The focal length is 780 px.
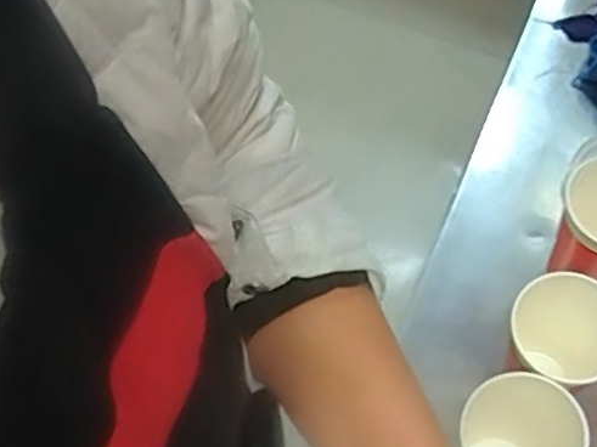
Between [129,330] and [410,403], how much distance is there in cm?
17.1

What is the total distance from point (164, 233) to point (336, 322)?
142mm

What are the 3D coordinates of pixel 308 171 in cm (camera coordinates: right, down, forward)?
(0.5, -2.4, 36.8)

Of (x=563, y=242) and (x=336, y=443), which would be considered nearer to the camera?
(x=336, y=443)

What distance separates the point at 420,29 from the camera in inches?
77.31

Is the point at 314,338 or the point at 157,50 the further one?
the point at 314,338

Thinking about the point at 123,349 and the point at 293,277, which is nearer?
the point at 123,349

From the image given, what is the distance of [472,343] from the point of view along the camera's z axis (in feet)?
2.174

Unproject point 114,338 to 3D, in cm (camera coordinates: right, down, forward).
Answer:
(-5.0, 3.2, 21.9)

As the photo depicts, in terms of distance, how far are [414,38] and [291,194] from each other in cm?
169.2

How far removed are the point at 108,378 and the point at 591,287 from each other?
16.35 inches

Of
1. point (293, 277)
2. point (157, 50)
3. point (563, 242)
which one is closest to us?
point (157, 50)

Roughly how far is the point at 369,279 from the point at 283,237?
2.07 inches

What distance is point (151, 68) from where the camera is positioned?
0.699ft

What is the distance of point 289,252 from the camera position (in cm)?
34.9

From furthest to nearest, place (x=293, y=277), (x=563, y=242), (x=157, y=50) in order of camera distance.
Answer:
(x=563, y=242)
(x=293, y=277)
(x=157, y=50)

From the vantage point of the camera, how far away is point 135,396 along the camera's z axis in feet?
0.744

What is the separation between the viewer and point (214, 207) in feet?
0.828

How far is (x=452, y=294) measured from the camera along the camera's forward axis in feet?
2.250

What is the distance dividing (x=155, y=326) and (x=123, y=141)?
0.192 feet

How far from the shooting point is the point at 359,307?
14.48 inches

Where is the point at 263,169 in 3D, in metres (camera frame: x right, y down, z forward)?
(-0.015, -0.024, 0.360)

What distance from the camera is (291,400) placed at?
0.370 meters
